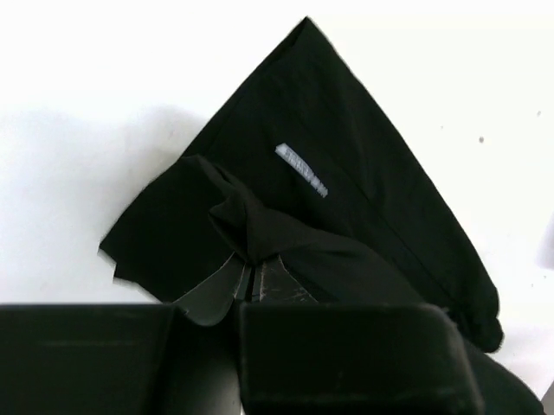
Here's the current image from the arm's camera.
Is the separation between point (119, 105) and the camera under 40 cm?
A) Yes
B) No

A

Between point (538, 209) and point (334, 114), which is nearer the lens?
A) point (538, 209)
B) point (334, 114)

B

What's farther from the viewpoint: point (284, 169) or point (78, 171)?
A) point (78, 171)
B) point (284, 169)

B

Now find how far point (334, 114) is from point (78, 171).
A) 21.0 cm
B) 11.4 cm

A

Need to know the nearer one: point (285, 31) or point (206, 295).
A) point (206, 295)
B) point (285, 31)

A

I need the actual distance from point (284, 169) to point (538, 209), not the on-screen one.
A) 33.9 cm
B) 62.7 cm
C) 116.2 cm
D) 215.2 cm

A

